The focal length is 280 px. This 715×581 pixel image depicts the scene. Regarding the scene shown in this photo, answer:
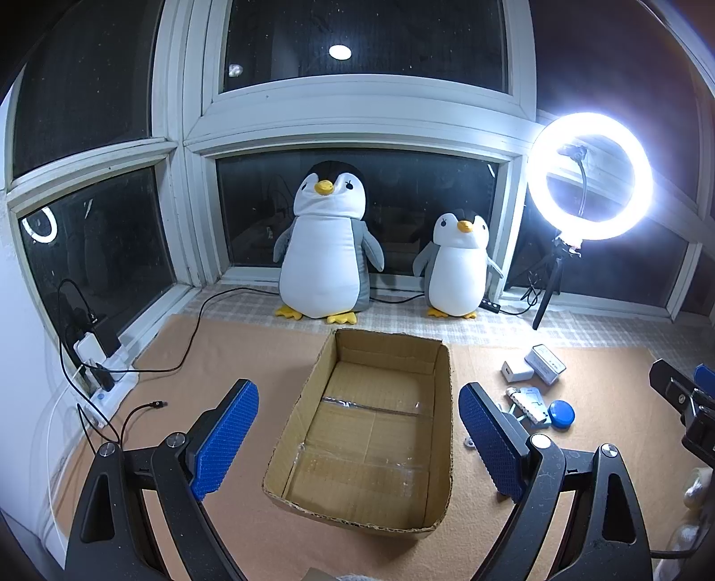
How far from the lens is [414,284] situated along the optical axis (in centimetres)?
61.8

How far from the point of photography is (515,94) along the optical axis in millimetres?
340

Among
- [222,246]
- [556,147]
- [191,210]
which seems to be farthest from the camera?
[222,246]

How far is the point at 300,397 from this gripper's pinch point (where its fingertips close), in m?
0.191

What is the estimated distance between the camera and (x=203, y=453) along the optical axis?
6.3 centimetres

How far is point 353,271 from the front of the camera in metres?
0.499

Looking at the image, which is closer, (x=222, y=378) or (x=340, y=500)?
(x=340, y=500)

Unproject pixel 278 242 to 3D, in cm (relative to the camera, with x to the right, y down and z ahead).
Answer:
(-16.1, -12.5, 52.5)

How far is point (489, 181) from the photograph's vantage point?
1.613 feet

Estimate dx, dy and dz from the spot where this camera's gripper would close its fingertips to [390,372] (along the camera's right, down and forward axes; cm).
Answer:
(4.8, 6.7, 27.3)

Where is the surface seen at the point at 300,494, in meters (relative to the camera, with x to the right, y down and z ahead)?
(-0.064, 0.207, 0.242)

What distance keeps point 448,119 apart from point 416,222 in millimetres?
236

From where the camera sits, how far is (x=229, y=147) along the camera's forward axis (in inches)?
18.31

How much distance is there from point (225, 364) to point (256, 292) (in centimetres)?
23.7

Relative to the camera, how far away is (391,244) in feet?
1.981

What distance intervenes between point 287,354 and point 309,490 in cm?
23.9

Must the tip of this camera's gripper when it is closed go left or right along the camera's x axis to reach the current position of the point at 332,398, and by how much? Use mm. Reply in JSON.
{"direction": "left", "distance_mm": 36}

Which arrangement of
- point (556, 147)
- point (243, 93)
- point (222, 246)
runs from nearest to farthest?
point (556, 147), point (243, 93), point (222, 246)

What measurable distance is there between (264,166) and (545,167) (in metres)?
0.562

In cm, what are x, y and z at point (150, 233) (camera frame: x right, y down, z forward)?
(-47.3, -16.3, 47.8)

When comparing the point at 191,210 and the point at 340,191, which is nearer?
the point at 340,191

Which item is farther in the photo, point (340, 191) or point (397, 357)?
point (340, 191)

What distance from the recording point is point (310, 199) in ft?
1.481

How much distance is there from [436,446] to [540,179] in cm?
45.0

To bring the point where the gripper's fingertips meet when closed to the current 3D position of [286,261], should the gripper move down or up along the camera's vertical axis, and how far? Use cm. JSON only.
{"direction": "up", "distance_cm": 11.6}

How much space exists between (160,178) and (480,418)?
0.691 meters

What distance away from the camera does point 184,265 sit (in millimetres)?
577
